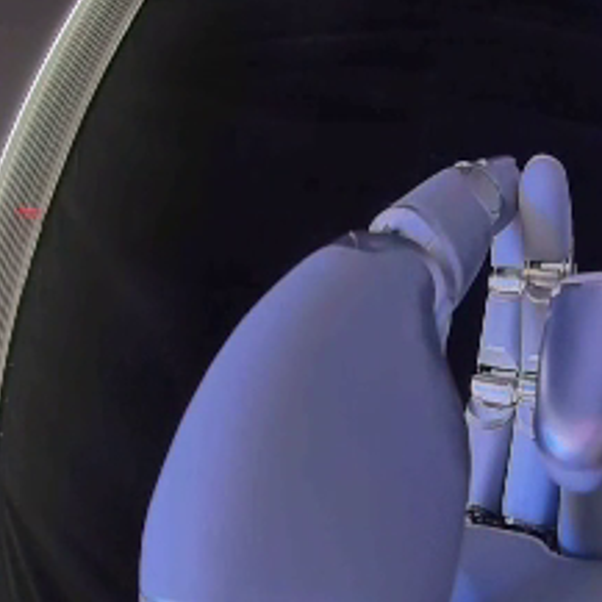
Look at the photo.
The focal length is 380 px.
which one closer to camera, the spot at pixel (206, 325) or the spot at pixel (456, 153)? Use a full sentence.
Answer: Of the spot at pixel (206, 325) and the spot at pixel (456, 153), nearest the camera position is the spot at pixel (456, 153).
closest to cam between the spot at pixel (378, 45) and the spot at pixel (162, 140)? Use a full sentence.
Answer: Of the spot at pixel (378, 45) and the spot at pixel (162, 140), the shallower in depth is the spot at pixel (378, 45).
How far from the camera would you say the spot at pixel (201, 239) is (mm)? Use a full sentence.
Answer: Looking through the camera, the spot at pixel (201, 239) is about 850 mm away.
If you measured straight from the spot at pixel (378, 45) to the spot at pixel (201, 239) with a ruler, what would you get (mm)? Use a full sentence.
Answer: The spot at pixel (201, 239) lies at a distance from the spot at pixel (378, 45) of about 510 mm.
Let me know the depth of the spot at pixel (223, 65). Use mm. Use a full sentence.
Answer: The z-distance from the camera to the spot at pixel (223, 65) is 936 mm.
What's the distance from my viewpoint to the spot at pixel (95, 436) (mm)? Use a full sentence.
Answer: From the lens, the spot at pixel (95, 436) is about 924 mm away.
How far is the spot at pixel (456, 153) away from the spot at pixel (95, 436) (mm)? Use a full sentence.
Answer: The distance separating the spot at pixel (456, 153) and the spot at pixel (95, 436) is roughly 992 mm.
